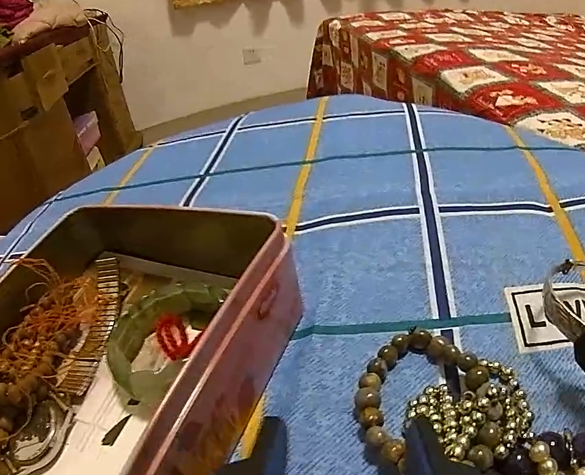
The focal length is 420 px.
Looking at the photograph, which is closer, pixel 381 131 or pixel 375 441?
pixel 375 441

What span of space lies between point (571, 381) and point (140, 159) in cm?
36.7

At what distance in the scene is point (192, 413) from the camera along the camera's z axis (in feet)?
0.386

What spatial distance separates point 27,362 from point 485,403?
205 millimetres

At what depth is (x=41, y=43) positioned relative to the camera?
3.310 ft

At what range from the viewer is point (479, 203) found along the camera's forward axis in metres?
0.227

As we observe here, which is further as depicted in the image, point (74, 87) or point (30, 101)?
point (74, 87)

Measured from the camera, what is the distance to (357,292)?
19.4cm

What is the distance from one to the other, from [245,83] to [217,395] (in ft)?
7.151

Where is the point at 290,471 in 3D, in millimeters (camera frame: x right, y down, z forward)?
(-2, 80, 129)

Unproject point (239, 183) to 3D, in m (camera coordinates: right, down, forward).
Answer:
(-0.037, -0.039, 0.294)

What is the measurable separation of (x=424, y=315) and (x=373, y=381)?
44 mm

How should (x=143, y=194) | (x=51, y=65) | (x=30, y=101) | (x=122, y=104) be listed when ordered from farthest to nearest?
(x=122, y=104), (x=51, y=65), (x=30, y=101), (x=143, y=194)

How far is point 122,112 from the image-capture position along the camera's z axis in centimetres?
185.9

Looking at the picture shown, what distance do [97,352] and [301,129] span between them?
23.8cm

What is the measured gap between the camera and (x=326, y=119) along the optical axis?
35.6 centimetres

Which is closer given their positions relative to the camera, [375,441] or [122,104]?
[375,441]

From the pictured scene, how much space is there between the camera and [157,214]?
206 mm

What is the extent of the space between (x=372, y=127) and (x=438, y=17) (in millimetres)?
930

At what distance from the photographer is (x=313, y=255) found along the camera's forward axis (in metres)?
0.220

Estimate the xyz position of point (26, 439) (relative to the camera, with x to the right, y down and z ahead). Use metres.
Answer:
(-0.125, 0.082, 0.146)

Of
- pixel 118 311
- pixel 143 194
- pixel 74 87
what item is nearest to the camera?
pixel 118 311

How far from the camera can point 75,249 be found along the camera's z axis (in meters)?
0.237
